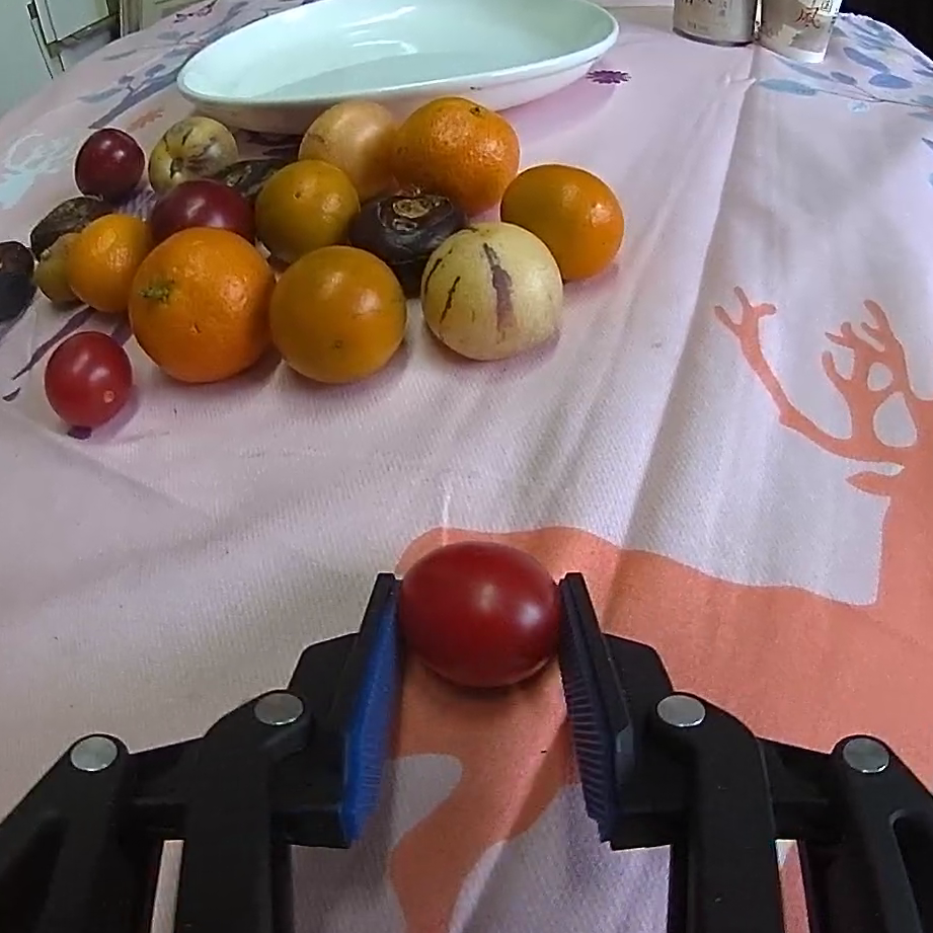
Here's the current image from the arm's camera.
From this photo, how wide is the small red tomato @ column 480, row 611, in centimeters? It's about 2.9 cm across.
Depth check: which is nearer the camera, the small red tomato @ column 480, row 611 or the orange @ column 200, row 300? The small red tomato, by the look of it.
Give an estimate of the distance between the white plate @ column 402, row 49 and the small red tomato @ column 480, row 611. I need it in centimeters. ~38.4 cm
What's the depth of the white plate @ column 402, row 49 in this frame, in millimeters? 354 mm.
